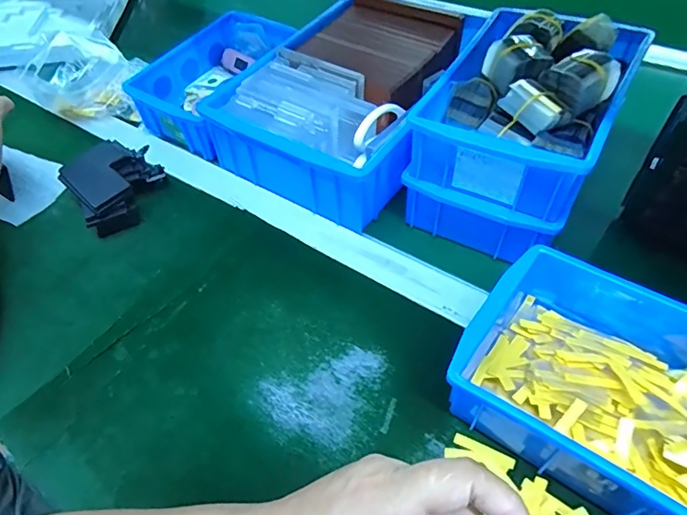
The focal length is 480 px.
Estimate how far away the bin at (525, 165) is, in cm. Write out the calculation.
Edge pixels: (616, 24), (527, 216)
Real span ≈ 17.8 cm
Span in pixels = √((616 - 527)² + (216 - 24)²) = 212 px
Depth = focal length · real span / span in pixels = 480 · 17.8 / 212 = 40.3 cm
